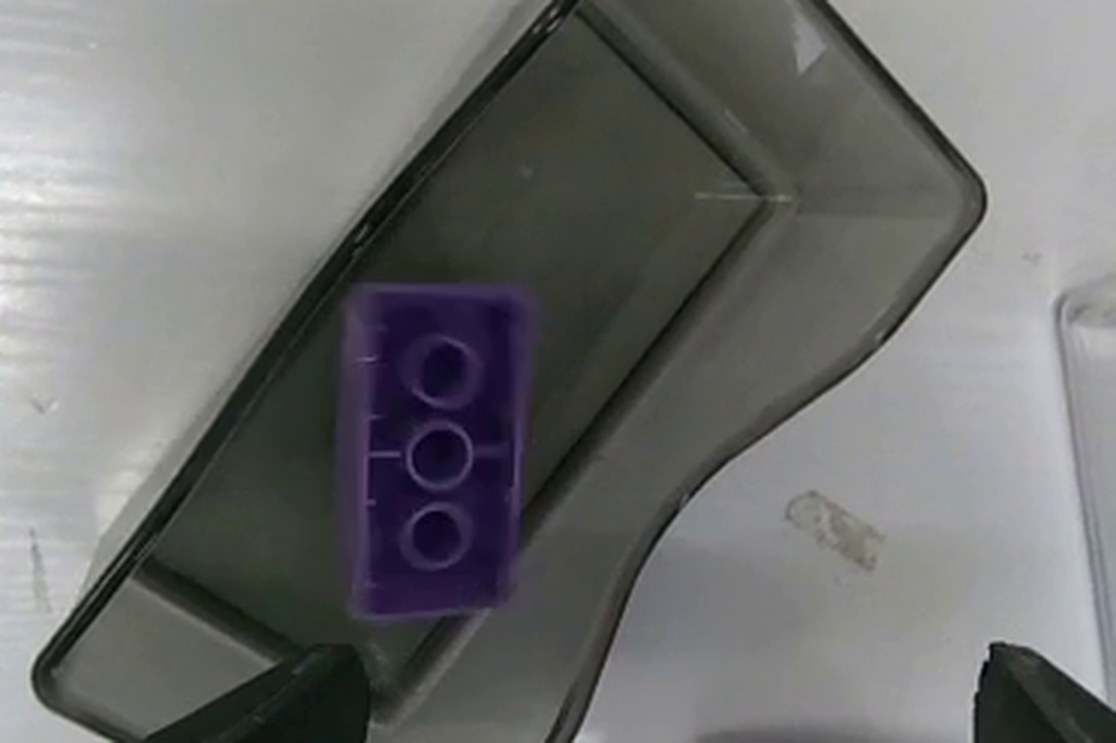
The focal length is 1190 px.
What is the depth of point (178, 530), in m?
0.233
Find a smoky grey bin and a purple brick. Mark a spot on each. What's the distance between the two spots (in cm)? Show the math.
Smoky grey bin: at (873, 130), depth ≈ 20.4 cm
Purple brick: at (437, 455), depth ≈ 22.1 cm
Gap in the image plane ≈ 9.6 cm
Depth gap = 22.1 − 20.4 = 1.7 cm
Total distance = √(gap in the image plane² + depth gap²) = √(9.6² + 1.7²) = 9.7 cm
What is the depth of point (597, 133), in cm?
24.2
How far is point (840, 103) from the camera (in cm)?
20.2
